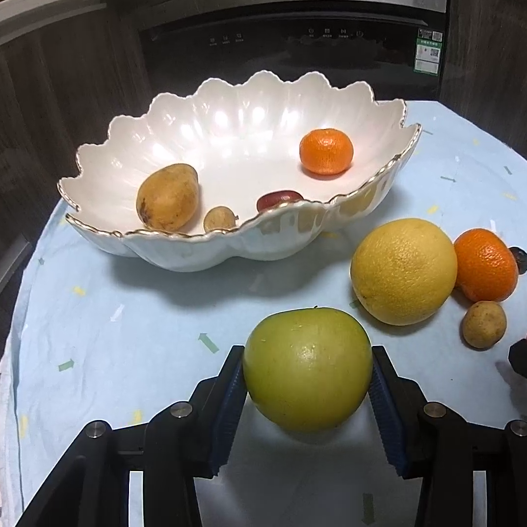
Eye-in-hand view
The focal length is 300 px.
### Before I pick it up, is the mandarin wider than 3 cm? Return a boolean.
true

### distance from camera to the mandarin (centimetres)? No need to be exact. Leave out the unit.
22

### As seen in the photo, which lies farther from the camera: the white scalloped bowl or the small brown fruit?
small brown fruit

